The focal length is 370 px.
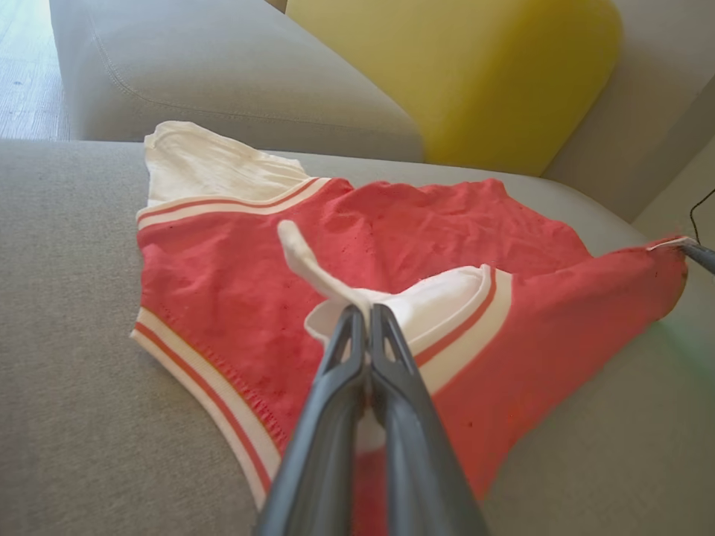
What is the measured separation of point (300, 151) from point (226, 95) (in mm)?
125

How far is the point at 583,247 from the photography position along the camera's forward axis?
40.1 cm

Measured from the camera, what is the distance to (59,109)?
0.949 metres

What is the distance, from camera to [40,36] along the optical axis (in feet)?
4.039

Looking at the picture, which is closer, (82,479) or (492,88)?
(82,479)

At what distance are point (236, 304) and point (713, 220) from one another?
1.104m

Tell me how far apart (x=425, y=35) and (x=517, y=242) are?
0.648m

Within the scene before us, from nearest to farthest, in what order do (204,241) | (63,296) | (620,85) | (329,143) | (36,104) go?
(63,296) → (204,241) → (329,143) → (620,85) → (36,104)

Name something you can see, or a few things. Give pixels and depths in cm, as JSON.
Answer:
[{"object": "yellow cushion", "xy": [454, 74], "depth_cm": 73.8}]

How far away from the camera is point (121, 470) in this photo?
0.416 feet

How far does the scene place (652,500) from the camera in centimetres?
20.7

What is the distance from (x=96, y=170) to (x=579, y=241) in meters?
0.456

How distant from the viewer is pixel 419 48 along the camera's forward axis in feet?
2.658

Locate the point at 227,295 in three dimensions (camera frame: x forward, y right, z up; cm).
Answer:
(18.9, -6.7, -1.4)

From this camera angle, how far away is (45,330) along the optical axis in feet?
0.506

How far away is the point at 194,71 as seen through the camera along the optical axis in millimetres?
505

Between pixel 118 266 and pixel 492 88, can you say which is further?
pixel 492 88

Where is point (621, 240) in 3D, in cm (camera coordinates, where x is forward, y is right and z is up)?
(52.3, 38.9, 4.0)
